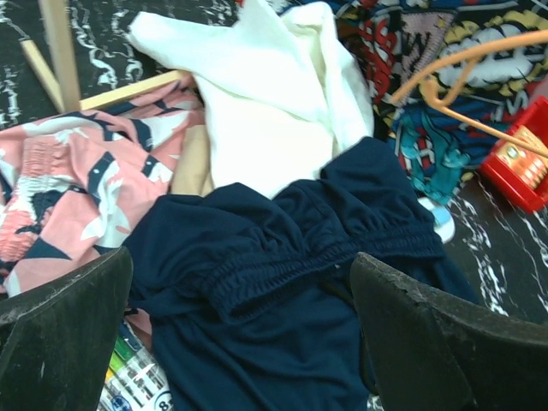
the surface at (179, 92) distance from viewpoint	0.475 m
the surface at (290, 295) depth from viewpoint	0.369 m
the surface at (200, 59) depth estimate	0.460 m
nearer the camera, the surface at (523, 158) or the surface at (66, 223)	the surface at (66, 223)
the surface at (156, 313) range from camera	0.313 m
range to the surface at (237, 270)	0.306 m
